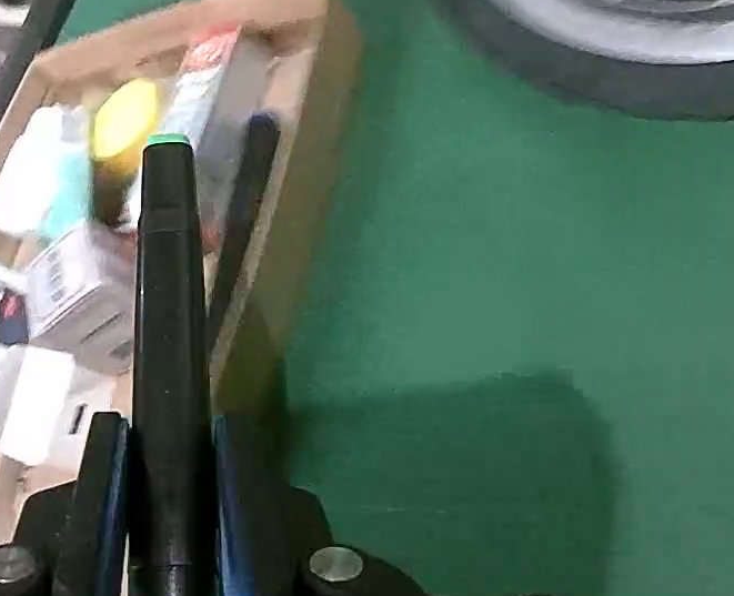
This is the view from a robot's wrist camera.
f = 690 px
Query: So how far is point (x=218, y=84) from point (x=604, y=306) in inches? Leave out the unit.
Result: 6.3
Query: So how far is point (x=305, y=305) from point (x=259, y=382) in inches? Leave out the unit.
Result: 1.2
Query: Determine the additional camera distance of point (x=218, y=84) over point (x=248, y=359). (Unit: inches) Leave out the unit.
Result: 1.4
Query: Camera-to-point (x=179, y=238) range in inches? Leave out the unit.
Result: 5.4
Query: Determine whether point (x=441, y=347) is located at a distance greater than 4.9 in from the camera.
Result: Yep.
Query: How far is point (x=305, y=305) from me, looking through this camera in inches? Leave out the unit.
Result: 9.0
Query: How far would I have to move to get from point (x=441, y=347) to point (x=248, y=359) in a straight line in inches? Leave out the unit.
Result: 2.3
